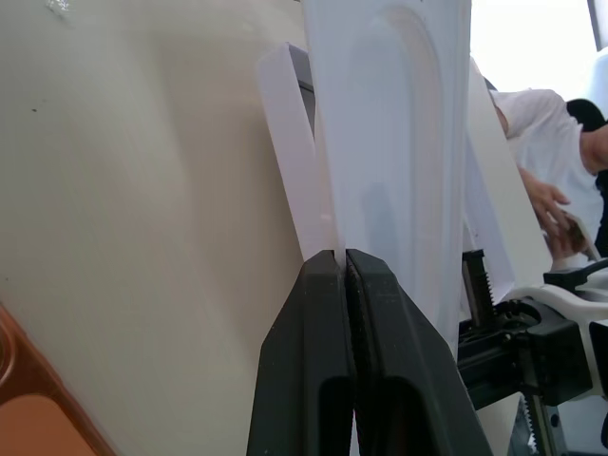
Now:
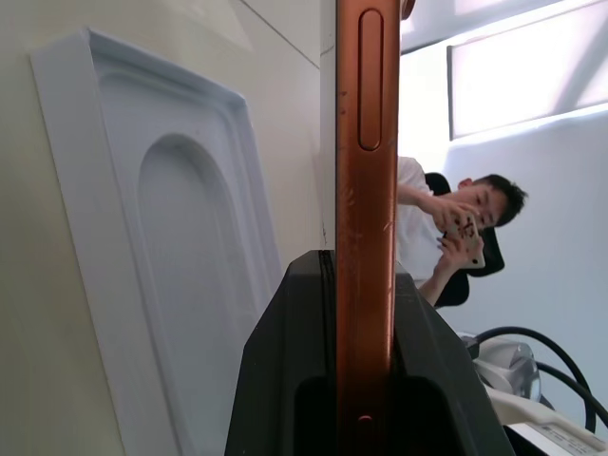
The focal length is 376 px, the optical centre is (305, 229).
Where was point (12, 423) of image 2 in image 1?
[128, 411]
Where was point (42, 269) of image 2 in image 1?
[131, 296]
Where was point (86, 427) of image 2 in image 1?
[184, 413]
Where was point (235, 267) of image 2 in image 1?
hidden
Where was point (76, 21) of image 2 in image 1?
[126, 89]
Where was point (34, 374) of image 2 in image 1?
[137, 376]
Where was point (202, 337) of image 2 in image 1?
hidden
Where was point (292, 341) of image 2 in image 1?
on the gripper
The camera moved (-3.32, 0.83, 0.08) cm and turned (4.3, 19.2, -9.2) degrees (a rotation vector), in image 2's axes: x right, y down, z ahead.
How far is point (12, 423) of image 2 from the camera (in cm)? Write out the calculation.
Match in image 1: (128, 411)
Lens distortion: small
With the camera's turn undone = (128, 411) rotated by (-4.3, -19.2, 9.2) degrees = (-121, 454)
Parallax in x = -121 - 12 = -133 px
Pixels from centre = -121 - 305 = -426 px
Depth = (focal length * move right - pixels from centre * move ahead) / parallax = (376 * (-3.32) - (-426) * 0.08) / (-133) = (-1248.32 - (-34.08)) / (-133) = -1214.24 / (-133) = 9.1 cm
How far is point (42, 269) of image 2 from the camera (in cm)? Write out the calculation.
Match in image 1: (131, 296)
Lens distortion: small
With the camera's turn undone = (131, 296) rotated by (-4.3, -19.2, 9.2) degrees = (-78, 299)
Parallax in x = -78 - 42 = -120 px
Pixels from centre = -78 - 305 = -383 px
Depth = (focal length * move right - pixels from centre * move ahead) / parallax = (376 * (-3.32) - (-383) * 0.08) / (-120) = (-1248.32 - (-30.64)) / (-120) = -1217.68 / (-120) = 10.1 cm
